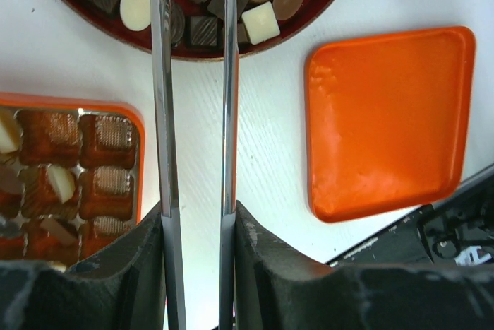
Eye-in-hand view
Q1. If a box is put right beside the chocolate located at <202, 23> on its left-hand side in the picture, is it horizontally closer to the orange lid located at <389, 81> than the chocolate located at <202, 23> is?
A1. no

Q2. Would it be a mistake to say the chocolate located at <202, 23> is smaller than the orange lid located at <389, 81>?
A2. no

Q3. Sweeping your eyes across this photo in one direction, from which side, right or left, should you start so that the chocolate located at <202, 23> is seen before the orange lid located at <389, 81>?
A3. left

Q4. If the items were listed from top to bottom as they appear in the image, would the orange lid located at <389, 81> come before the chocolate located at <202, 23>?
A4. no

